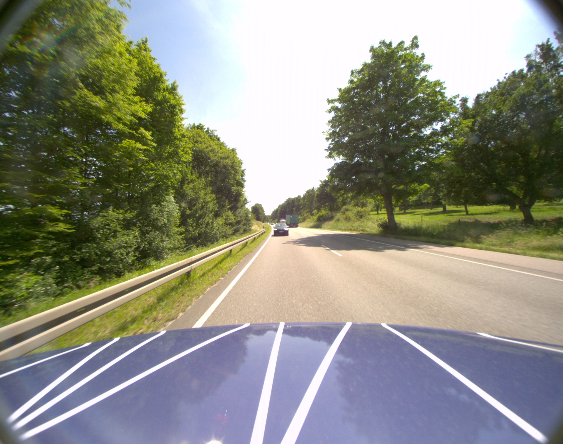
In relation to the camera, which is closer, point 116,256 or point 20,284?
point 20,284

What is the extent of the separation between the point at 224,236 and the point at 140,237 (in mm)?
8604

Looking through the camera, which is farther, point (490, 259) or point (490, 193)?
point (490, 193)

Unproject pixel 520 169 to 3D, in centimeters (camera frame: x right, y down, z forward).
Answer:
(2207, -511, 1833)

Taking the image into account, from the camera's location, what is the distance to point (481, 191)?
64.2 ft

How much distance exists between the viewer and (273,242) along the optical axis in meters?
16.7

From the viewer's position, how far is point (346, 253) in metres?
10.1

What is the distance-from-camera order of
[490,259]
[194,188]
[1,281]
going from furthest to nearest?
1. [194,188]
2. [490,259]
3. [1,281]

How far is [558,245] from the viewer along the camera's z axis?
9789 millimetres

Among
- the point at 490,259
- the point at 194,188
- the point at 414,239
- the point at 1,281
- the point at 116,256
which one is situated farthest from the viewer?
the point at 414,239

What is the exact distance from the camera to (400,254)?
9.12 metres

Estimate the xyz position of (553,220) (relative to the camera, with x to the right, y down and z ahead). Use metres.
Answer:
(27.27, -0.38, 19.90)

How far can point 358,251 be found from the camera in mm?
10644

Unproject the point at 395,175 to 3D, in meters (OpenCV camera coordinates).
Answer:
(9.95, -4.33, 17.41)

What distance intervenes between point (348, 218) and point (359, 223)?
9.83 meters

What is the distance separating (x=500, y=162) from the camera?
18362 mm

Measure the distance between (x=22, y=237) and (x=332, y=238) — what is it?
18316 mm

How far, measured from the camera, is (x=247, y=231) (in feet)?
78.5

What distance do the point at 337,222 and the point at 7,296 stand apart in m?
41.6

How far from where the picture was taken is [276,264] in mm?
7910

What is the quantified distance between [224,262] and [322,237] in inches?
575

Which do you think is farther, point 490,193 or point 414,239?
point 490,193

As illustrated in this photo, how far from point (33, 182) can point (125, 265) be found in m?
3.78
